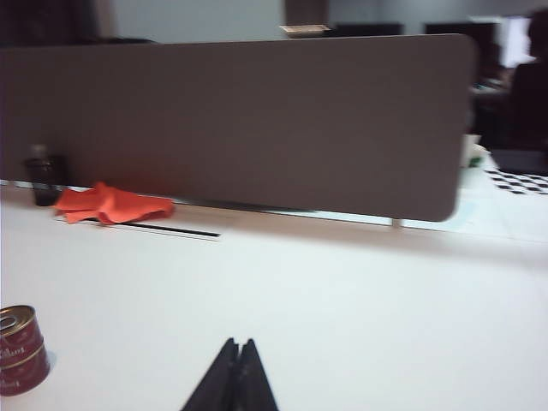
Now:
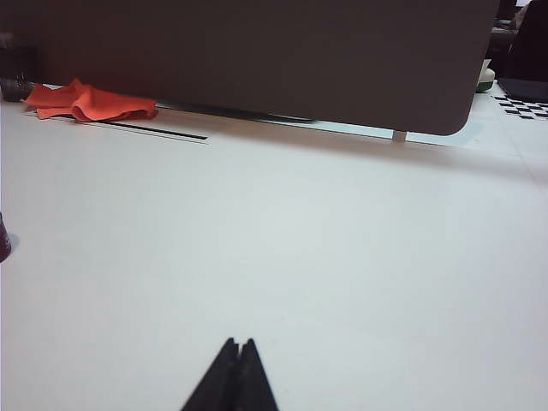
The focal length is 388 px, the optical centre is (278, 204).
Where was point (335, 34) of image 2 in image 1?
[329, 139]
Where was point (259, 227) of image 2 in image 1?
[268, 331]
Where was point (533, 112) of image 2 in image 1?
[525, 186]
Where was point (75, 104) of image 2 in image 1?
[101, 209]
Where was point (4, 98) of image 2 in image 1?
[36, 203]
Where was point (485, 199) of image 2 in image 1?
[478, 289]
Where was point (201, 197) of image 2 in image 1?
[215, 300]
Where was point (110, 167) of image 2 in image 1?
[133, 272]
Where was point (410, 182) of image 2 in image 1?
[407, 273]
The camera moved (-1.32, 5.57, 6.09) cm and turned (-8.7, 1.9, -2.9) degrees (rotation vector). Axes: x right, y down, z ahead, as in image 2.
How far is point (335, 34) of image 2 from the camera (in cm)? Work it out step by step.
Match in image 1: (329, 139)
Lens distortion: small
Corrected for the turn = (329, 139) rotated by (8.7, -1.9, 2.9) degrees = (322, 79)
Parallax in y = 79 − 34 = 45 px
Pixels from centre = 79 − 204 = -125 px
Depth = (focal length × move down − pixels from centre × move ahead) ÷ parallax = (388 × 5.57 − (-125) × 6.09) ÷ 45 = (2161.16 − (-761.25)) ÷ 45 = 2922.41 ÷ 45 = 64.9 cm
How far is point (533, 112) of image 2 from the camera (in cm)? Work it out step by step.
Match in image 1: (525, 186)
Lens distortion: small
Corrected for the turn = (525, 186) rotated by (8.7, -1.9, 2.9) degrees = (513, 139)
Parallax in y = 139 − 112 = 27 px
Pixels from centre = 139 − 204 = -65 px
Depth = (focal length × move down − pixels from centre × move ahead) ÷ parallax = (388 × 5.57 − (-65) × 6.09) ÷ 27 = (2161.16 − (-395.85)) ÷ 27 = 2557.01 ÷ 27 = 94.7 cm
